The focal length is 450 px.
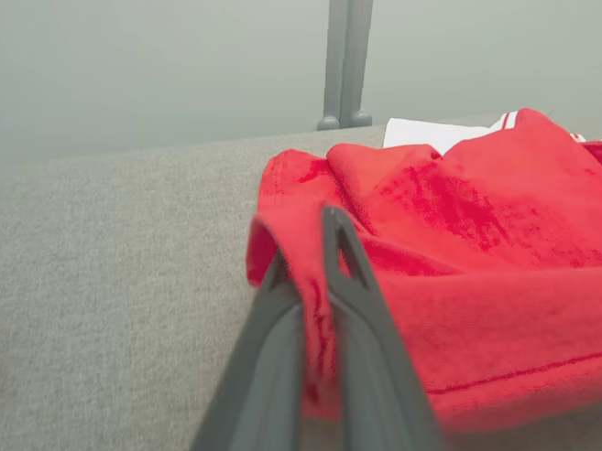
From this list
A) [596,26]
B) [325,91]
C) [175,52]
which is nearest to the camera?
[175,52]

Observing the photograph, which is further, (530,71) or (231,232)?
(530,71)

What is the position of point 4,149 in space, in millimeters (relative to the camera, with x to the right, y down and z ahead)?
(-423, -109, 626)

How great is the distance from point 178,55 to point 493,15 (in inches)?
21.56

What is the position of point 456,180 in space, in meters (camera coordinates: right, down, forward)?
(0.095, -0.028, 0.269)

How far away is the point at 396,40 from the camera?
2.387ft

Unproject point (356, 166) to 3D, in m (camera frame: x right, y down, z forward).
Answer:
(0.038, -0.040, 0.296)

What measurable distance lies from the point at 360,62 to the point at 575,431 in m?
0.644

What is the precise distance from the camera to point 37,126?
621mm

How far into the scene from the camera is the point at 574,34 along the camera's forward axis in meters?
0.839

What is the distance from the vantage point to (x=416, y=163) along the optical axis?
0.922ft

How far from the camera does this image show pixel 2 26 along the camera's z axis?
53.5 cm

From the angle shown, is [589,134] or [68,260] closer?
[68,260]

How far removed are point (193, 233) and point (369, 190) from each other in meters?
0.118

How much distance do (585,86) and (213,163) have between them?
917mm

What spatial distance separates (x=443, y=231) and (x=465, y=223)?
14 millimetres

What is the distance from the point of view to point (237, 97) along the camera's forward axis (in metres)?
0.693

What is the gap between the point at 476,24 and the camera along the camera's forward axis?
0.757 meters

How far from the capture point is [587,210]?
0.275 m

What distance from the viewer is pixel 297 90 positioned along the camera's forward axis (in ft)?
2.365

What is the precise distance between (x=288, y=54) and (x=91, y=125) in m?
0.314

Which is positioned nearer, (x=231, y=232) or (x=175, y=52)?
(x=231, y=232)

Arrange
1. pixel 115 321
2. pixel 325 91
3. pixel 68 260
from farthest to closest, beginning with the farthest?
pixel 325 91, pixel 68 260, pixel 115 321
